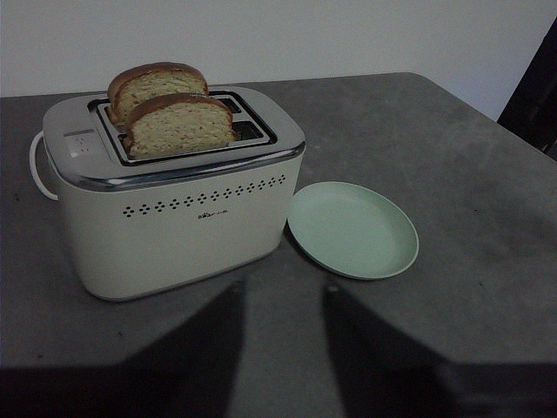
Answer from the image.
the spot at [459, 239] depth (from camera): 25.3 inches
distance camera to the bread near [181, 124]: 14.3 inches
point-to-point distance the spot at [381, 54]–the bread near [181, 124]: 34.8 inches
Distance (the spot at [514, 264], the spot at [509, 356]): 7.2 inches
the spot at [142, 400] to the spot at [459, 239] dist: 25.9 inches
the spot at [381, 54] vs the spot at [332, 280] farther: the spot at [381, 54]
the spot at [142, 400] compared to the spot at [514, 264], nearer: the spot at [142, 400]
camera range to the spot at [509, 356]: 19.3 inches
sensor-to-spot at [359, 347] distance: 3.6 inches
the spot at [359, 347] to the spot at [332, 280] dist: 17.4 inches
